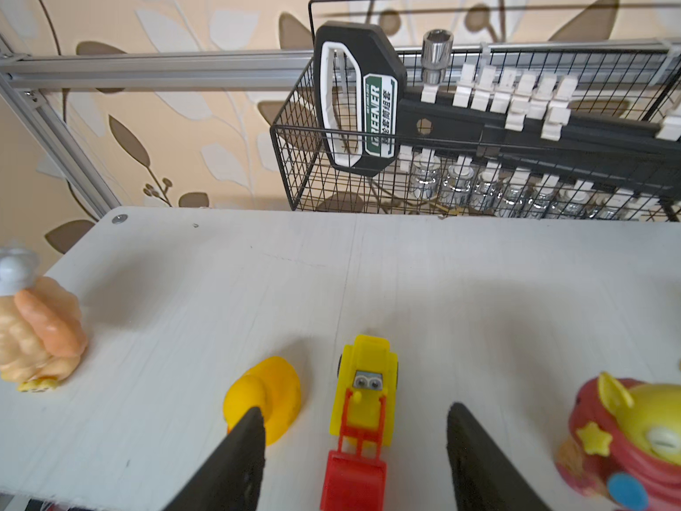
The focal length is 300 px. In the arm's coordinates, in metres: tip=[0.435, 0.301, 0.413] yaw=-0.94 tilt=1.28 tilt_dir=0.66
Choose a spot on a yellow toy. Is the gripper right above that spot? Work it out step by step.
Yellow toy: at (267, 387)
Going straight down, the gripper lands at: (362, 474)
Offset right in the picture ≈ -0.046 m
Offset up in the picture ≈ 0.031 m
Picture right, in the arm's axes = (cos(yaw), sin(yaw)) = (cos(-0.94), sin(-0.94)) = (0.590, -0.808)
Picture up, in the arm's axes = (-sin(yaw), cos(yaw)) = (0.808, 0.590)
Move = offset right * picture right + offset up * picture up = -0.046 * (0.590, -0.808) + 0.031 * (0.808, 0.590) = (-0.002, 0.055) m
Goal = tip + move = (0.435, 0.301) + (-0.002, 0.055) = (0.433, 0.356) m
Length of the move = sqrt((-0.002)^2 + 0.055^2) = 0.055 m
Lined up (within 0.02 m)? 0.055 >= 0.02, so no
